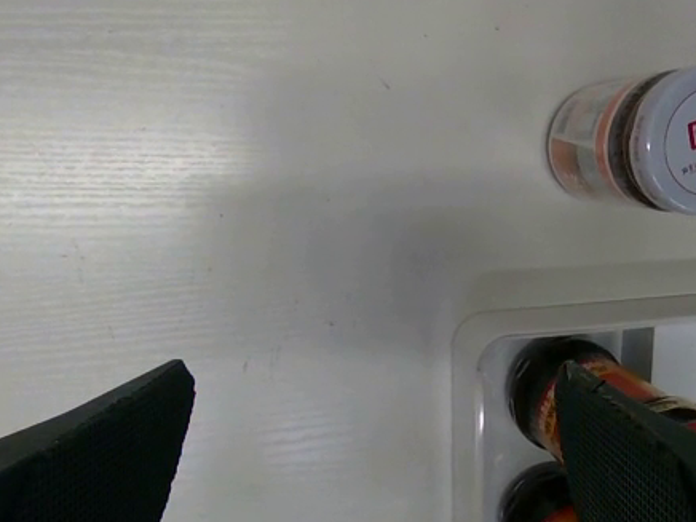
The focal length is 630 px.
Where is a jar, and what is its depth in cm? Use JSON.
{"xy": [679, 142], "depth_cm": 25.1}
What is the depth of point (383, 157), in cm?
32.3
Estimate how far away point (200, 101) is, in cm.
30.0
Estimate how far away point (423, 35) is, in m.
0.314
